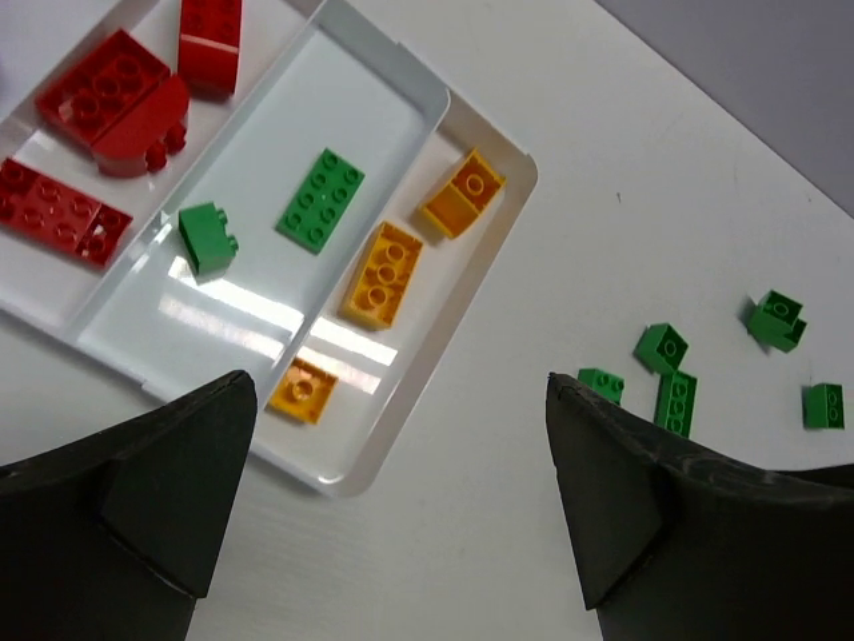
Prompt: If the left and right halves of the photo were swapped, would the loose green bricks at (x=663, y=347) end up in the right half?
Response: No

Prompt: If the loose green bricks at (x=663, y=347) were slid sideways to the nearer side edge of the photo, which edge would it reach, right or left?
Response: Right

